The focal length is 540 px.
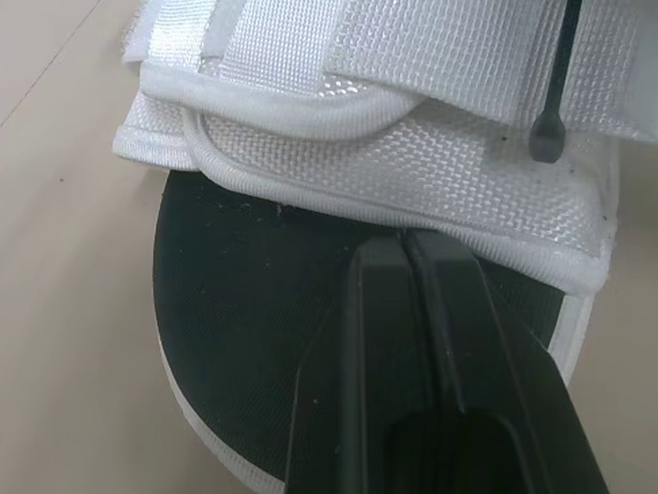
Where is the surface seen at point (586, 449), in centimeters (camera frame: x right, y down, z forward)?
(2.7, 2.1, 5.4)

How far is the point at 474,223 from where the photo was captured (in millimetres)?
88

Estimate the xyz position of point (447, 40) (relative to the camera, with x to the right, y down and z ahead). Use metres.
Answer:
(0.018, -0.031, 0.078)

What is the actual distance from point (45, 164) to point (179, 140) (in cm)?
8.2

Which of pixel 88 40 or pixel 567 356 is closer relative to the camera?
pixel 567 356

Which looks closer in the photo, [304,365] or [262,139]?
[304,365]

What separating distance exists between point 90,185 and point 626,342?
0.446 feet

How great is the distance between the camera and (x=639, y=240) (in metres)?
0.094

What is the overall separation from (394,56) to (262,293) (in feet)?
0.180

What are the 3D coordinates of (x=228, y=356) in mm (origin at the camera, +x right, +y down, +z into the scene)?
(-20, 22, 110)

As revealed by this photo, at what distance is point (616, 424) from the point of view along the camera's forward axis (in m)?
0.083

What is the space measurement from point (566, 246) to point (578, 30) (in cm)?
3.7

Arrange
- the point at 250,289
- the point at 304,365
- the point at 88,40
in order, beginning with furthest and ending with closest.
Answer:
the point at 88,40
the point at 250,289
the point at 304,365

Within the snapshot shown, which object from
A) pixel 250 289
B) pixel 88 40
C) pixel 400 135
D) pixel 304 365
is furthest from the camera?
pixel 88 40

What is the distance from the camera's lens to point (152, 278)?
0.413 feet

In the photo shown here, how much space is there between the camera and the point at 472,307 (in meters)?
0.064

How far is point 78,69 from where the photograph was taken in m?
0.187

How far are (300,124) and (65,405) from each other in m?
0.077

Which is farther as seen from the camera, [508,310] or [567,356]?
[567,356]

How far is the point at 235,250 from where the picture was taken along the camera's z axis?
0.117m

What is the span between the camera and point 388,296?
66 millimetres

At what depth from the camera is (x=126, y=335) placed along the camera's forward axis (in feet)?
0.378
